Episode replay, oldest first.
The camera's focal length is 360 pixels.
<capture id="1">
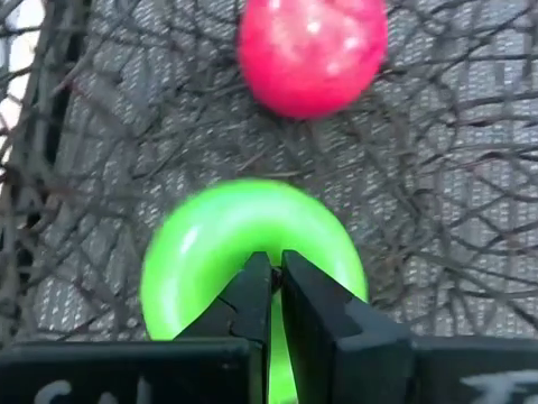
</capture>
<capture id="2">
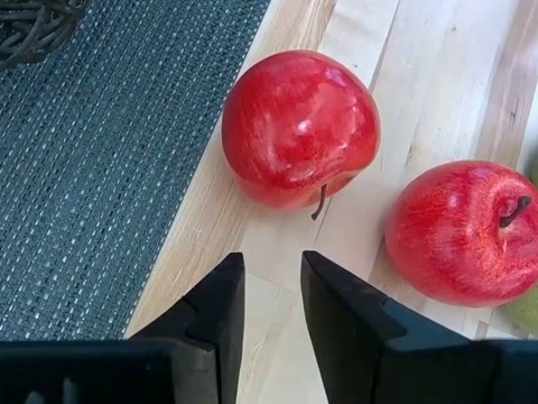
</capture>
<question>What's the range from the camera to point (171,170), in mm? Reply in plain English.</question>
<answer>The depth is 211 mm.</answer>
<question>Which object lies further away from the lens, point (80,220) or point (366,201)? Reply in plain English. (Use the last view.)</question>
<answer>Looks like point (366,201).</answer>
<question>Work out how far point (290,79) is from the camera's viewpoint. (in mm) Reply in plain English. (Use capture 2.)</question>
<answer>171 mm, roughly.</answer>
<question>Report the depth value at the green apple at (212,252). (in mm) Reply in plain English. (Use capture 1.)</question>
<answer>Approximately 105 mm.</answer>
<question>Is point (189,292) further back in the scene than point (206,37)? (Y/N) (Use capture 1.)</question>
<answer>N</answer>
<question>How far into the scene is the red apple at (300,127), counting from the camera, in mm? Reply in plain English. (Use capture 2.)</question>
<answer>168 mm.</answer>
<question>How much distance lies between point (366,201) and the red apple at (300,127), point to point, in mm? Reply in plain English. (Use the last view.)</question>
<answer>About 101 mm, straight-line.</answer>
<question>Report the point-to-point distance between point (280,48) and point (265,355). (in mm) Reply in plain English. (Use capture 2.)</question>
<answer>Estimated: 195 mm.</answer>
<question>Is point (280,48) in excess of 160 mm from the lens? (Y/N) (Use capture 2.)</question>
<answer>Y</answer>
